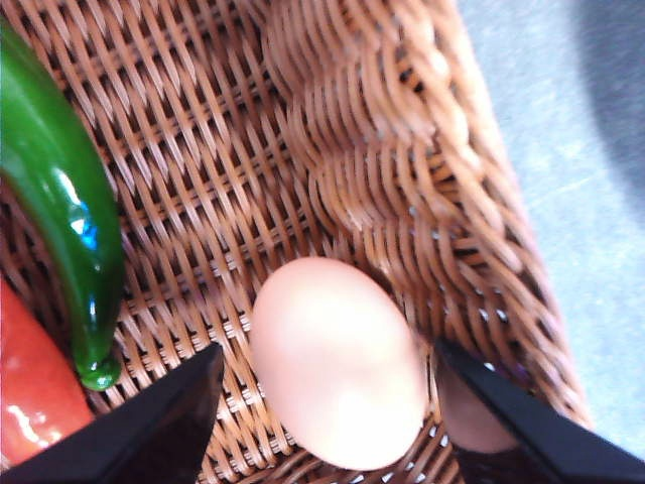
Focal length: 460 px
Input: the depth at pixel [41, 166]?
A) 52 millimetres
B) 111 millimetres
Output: B
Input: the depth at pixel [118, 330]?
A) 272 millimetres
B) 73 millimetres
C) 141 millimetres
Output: C
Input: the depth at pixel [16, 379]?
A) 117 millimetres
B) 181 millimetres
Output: A
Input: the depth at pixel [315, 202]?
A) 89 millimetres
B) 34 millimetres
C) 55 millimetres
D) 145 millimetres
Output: D
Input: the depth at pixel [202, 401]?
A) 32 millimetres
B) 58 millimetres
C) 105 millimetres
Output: C
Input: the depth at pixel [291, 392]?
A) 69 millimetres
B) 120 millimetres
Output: B
